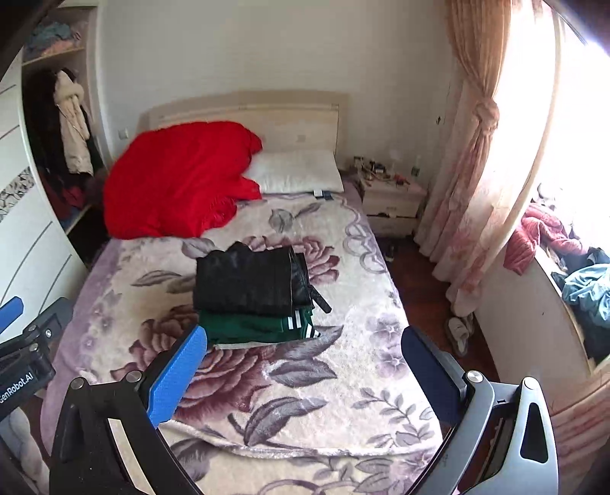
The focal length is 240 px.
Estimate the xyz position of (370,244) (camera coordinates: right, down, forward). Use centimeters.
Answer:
(35.7, -7.6, 123.6)

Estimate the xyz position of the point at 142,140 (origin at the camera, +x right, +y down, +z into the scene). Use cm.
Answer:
(-117.6, -85.9, 126.1)

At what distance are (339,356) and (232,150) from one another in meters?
1.386

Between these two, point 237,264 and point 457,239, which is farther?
point 457,239

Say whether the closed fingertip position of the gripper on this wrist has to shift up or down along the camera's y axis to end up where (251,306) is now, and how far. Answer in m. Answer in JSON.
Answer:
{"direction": "down", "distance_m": 0.105}

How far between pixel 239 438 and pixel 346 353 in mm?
469

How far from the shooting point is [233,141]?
1433mm

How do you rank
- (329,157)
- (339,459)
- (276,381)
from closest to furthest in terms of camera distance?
(339,459) → (276,381) → (329,157)

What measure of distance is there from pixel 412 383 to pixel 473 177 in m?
1.234

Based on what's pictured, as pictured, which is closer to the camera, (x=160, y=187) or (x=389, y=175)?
(x=160, y=187)

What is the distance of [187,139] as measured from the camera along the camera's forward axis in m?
1.296

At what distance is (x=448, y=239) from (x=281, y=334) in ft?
4.858

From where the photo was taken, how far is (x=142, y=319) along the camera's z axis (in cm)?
78.9

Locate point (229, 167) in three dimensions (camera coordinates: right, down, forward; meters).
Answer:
(-0.479, -0.587, 1.389)

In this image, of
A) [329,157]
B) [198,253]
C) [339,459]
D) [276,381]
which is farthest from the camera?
[329,157]

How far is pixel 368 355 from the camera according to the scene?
776 millimetres

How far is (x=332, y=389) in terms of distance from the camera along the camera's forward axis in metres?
0.678

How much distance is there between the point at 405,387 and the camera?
0.681m

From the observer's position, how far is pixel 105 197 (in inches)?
43.92

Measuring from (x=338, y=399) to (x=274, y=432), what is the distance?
231 millimetres

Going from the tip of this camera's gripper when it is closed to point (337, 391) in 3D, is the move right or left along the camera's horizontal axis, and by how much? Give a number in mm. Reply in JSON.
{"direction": "right", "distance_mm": 108}

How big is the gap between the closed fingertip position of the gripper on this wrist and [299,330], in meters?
0.607

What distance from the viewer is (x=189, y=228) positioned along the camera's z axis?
3.802 ft

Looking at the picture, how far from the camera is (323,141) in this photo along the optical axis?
1702mm

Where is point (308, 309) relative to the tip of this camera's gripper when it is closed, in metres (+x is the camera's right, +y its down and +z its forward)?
(0.012, 0.117, 0.568)

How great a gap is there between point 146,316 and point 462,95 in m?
2.214

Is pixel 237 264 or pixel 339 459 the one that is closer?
pixel 339 459
